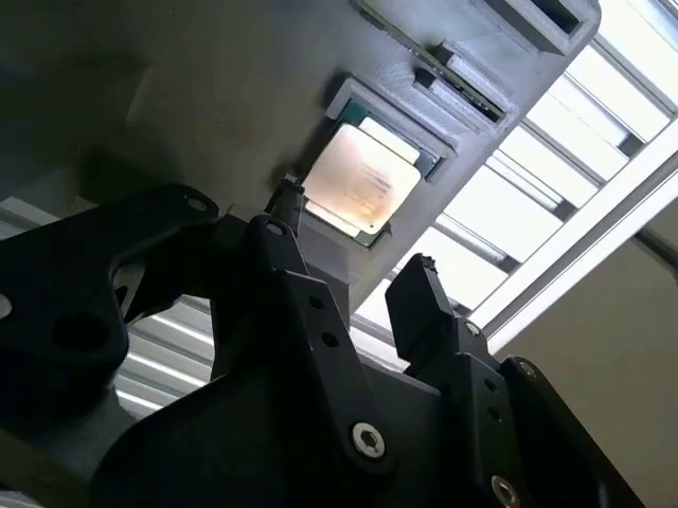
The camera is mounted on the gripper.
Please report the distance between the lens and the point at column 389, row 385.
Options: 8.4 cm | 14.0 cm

8.4 cm

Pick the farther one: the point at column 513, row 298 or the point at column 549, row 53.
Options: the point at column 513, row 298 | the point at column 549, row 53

the point at column 513, row 298

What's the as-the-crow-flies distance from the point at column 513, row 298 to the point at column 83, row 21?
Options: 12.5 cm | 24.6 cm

24.6 cm

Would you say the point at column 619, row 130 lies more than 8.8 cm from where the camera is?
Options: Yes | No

Yes

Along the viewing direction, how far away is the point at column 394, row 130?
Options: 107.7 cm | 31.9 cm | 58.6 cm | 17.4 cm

17.4 cm

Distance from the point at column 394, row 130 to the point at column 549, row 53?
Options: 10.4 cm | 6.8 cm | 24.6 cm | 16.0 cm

6.8 cm

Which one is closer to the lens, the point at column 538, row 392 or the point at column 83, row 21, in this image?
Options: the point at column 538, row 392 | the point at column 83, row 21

the point at column 538, row 392

